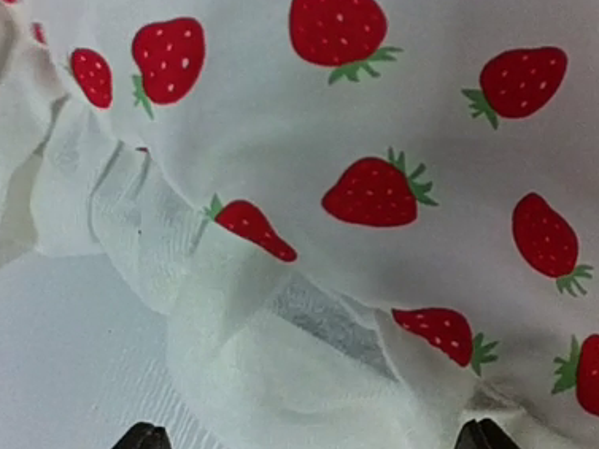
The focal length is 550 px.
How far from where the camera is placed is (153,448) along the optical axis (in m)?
0.10

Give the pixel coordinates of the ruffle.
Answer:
(282,364)

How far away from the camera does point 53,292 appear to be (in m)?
0.27

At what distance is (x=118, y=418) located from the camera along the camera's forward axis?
0.841 feet

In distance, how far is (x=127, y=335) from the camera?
10.17 inches

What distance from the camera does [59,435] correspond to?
266 millimetres

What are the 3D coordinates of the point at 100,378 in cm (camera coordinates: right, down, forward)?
(-10.1, 8.0, 26.1)

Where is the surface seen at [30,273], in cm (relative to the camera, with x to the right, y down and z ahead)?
(-14.8, 3.0, 27.8)

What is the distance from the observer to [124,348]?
0.26 m

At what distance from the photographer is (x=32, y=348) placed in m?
0.27

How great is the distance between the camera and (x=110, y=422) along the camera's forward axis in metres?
0.26
